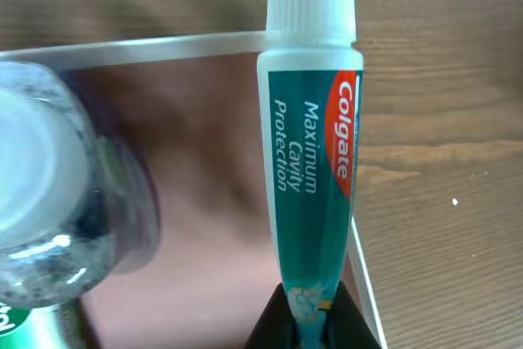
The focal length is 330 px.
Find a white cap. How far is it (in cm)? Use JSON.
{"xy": [32, 163], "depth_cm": 7.8}
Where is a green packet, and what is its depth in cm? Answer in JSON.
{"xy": [23, 335], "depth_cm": 14.9}
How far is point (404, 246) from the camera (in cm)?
24.2
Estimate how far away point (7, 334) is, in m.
0.147
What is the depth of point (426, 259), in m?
0.245
